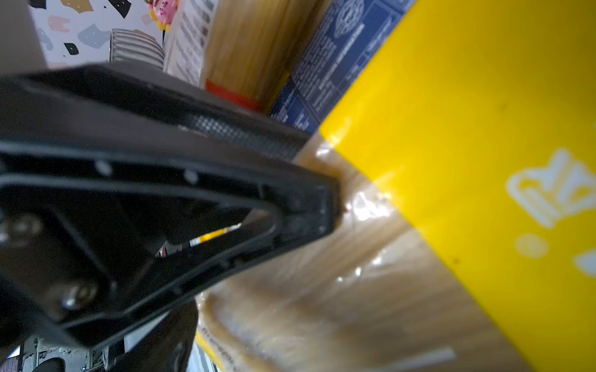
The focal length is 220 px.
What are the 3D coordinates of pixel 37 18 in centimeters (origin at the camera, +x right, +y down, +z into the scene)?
(-44.4, -26.8, 35.2)

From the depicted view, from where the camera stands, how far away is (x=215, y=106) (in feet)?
0.209

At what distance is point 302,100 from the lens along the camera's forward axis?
0.312 ft

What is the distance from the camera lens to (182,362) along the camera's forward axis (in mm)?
82

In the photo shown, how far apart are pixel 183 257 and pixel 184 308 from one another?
0.107ft

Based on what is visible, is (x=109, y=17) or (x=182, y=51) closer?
(x=182, y=51)

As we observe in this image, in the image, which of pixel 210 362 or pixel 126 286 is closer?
pixel 126 286

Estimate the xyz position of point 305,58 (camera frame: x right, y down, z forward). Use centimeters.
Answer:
(0.3, -5.3, 9.6)

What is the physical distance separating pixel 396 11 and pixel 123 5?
1.844 ft

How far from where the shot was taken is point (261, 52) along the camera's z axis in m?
0.096

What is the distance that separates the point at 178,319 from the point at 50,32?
0.576 m

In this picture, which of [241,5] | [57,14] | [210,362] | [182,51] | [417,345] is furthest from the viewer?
[57,14]

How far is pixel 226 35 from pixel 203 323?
12.5 centimetres

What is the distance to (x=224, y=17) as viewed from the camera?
8.8 centimetres

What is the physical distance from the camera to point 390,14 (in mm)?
67

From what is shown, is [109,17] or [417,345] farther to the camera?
[109,17]

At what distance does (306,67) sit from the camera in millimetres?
95

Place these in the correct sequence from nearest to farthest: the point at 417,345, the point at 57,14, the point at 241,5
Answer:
the point at 417,345
the point at 241,5
the point at 57,14

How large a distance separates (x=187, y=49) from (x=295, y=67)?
2.21 inches

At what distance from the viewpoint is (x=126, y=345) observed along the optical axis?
15.24 inches

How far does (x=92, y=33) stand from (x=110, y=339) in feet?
1.862

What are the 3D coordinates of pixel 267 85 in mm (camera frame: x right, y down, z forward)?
(-15, -47, 108)

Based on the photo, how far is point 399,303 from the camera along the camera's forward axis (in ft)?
0.176
